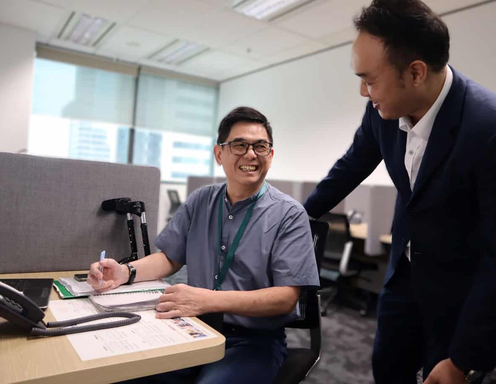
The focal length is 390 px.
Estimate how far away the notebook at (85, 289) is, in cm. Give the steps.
Endpoints: (53, 286), (168, 286)
Physical size ≈ 34.2 cm
Apparent size = 168 - 53 = 115 px
Depth = focal length × physical size / apparent size = 390 × 34.2 / 115 = 116.0 cm
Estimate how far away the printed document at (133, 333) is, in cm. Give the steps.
Endpoints: (69, 342), (216, 334)
Physical size ≈ 31.3 cm
Apparent size = √((216 - 69)² + (342 - 334)²) = 147 px
Depth = focal length × physical size / apparent size = 390 × 31.3 / 147 = 83.0 cm
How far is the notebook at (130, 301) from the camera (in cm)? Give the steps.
Endpoints: (89, 298), (162, 293)
Physical size ≈ 18.9 cm
Apparent size = √((162 - 89)² + (298 - 293)²) = 73 px
Depth = focal length × physical size / apparent size = 390 × 18.9 / 73 = 101.0 cm
